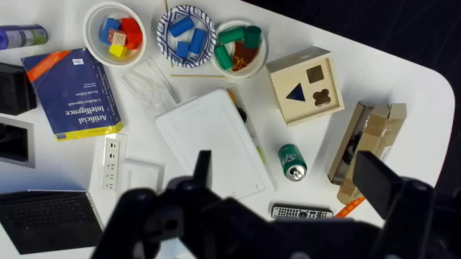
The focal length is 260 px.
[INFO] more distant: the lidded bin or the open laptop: The open laptop
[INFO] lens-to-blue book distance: 71.7 centimetres
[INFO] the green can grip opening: 6.6 centimetres
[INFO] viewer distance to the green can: 75.4 centimetres
